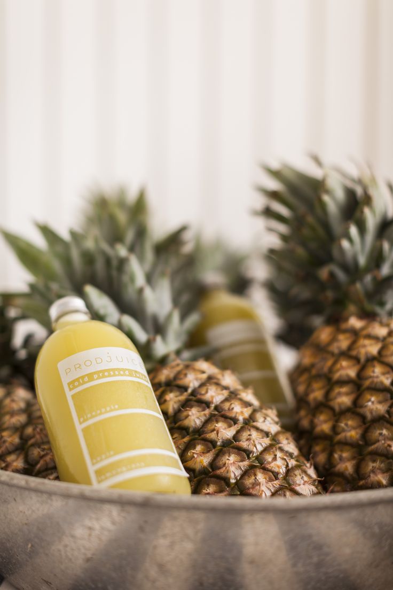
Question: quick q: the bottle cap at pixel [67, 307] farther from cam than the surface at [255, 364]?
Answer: no

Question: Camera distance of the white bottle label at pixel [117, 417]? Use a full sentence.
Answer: The distance between the lens and the white bottle label at pixel [117, 417] is 53.4 cm.

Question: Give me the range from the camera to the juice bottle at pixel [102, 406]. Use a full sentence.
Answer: The juice bottle at pixel [102, 406] lies at roughly 53.6 cm from the camera.

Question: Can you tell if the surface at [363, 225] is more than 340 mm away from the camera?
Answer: yes

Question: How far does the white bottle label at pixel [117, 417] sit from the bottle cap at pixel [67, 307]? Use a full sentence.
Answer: The segment joining the bottle cap at pixel [67, 307] and the white bottle label at pixel [117, 417] has a length of 11.6 cm.

